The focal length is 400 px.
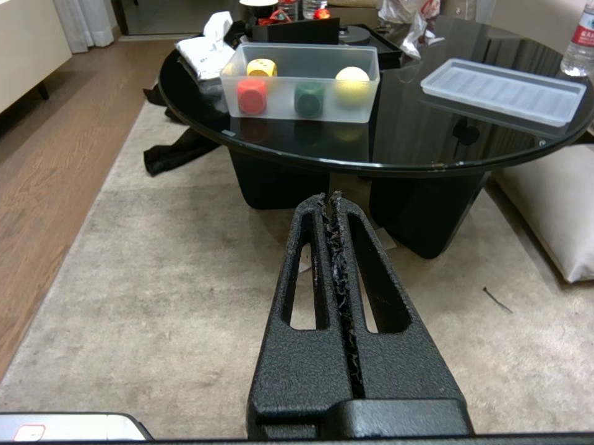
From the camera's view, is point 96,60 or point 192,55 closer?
point 192,55

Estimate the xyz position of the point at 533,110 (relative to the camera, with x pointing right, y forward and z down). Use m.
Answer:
(0.404, 0.699, -0.193)

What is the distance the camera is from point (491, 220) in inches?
44.15

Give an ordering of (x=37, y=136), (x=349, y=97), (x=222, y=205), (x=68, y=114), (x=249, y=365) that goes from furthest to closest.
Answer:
(x=68, y=114) → (x=37, y=136) → (x=222, y=205) → (x=249, y=365) → (x=349, y=97)

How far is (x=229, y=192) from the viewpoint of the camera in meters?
1.220

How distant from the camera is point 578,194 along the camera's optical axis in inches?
39.53

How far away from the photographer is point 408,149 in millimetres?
614

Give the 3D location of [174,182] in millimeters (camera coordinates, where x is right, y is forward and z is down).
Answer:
(-385, 1258, -127)

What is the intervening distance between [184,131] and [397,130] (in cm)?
105.3

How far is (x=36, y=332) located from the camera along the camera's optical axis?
851mm

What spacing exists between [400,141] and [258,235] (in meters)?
0.537

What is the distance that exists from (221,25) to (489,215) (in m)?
0.849

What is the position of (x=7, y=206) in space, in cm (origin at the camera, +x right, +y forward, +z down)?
(-86.4, 118.0, -4.9)

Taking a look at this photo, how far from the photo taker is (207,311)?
891 millimetres

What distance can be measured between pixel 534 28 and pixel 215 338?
1.519 meters

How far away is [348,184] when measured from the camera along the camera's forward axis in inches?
48.48

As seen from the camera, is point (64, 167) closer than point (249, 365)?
No

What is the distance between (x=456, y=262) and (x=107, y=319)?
82.2 cm

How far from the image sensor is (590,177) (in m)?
1.046

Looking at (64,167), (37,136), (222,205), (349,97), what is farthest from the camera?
(37,136)

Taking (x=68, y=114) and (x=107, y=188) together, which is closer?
(x=107, y=188)

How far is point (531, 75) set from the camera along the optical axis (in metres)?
0.805

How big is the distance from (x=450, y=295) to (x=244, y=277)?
0.476 m
